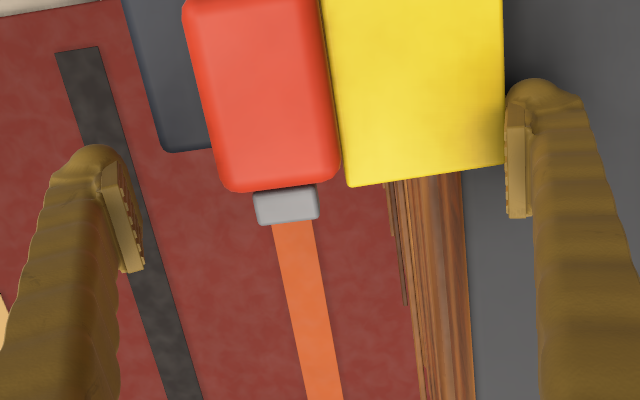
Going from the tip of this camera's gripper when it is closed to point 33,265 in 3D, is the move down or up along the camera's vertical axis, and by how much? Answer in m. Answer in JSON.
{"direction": "down", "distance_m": 0.032}

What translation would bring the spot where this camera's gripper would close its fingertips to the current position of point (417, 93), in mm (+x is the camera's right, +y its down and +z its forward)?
(36, -22, -25)

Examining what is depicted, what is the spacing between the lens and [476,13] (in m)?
0.198

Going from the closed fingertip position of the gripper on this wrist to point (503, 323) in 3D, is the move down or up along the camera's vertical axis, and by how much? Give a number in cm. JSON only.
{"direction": "down", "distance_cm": 7.2}

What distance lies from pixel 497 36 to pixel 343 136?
6.2cm

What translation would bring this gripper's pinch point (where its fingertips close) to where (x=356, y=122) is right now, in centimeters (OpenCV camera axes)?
(1.4, -1.2, -2.1)

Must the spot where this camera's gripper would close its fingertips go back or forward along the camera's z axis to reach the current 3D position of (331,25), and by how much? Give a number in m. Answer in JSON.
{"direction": "back", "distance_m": 0.035}

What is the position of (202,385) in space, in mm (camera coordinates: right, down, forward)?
(-293, 463, 1492)

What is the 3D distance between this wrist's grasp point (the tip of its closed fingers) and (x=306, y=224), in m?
1.066

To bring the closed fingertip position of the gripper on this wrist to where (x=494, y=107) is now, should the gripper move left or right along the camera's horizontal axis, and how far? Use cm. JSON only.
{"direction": "right", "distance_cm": 6.3}

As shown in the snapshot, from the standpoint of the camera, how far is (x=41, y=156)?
4.125ft

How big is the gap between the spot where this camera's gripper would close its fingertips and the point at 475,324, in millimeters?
112

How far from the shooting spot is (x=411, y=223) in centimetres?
56.2

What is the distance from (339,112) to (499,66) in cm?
5.7

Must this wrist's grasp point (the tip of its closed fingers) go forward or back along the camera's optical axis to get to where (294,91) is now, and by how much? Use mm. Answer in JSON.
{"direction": "back", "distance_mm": 33}

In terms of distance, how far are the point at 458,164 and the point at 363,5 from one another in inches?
2.63

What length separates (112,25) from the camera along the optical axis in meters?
1.144

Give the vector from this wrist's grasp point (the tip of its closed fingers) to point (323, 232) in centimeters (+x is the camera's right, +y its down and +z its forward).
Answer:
(0.9, 8.6, 107.7)

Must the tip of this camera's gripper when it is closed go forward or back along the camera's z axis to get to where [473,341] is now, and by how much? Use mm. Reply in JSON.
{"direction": "forward", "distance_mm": 49}

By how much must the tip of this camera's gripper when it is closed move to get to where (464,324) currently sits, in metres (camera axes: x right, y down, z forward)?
(0.075, 0.078, 0.070)
